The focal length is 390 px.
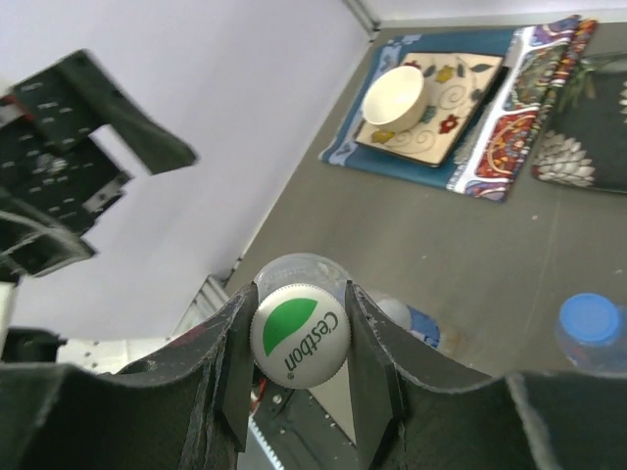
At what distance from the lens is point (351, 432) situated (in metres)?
0.561

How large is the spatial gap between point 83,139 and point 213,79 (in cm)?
54.6

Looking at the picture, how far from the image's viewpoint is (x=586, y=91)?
508 mm

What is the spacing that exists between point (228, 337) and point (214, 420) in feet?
0.078

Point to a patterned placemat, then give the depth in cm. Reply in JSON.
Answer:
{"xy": [490, 147], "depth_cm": 57.8}

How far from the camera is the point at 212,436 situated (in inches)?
2.74

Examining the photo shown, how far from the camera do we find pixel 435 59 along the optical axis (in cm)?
70.5

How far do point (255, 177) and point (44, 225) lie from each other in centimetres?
70.3

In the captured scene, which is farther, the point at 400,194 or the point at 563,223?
the point at 400,194

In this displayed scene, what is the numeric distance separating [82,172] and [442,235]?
1.558ft

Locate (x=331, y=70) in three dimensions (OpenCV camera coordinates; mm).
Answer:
(44, -403, 917)

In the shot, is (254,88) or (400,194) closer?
(400,194)

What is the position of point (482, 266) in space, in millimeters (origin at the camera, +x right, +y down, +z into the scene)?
(232, 39, 525)

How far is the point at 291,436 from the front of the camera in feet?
2.026

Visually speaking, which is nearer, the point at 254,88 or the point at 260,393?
the point at 260,393

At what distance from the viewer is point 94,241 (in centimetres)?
75.3

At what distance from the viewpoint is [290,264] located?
162 mm

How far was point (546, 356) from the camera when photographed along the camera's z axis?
44.0cm
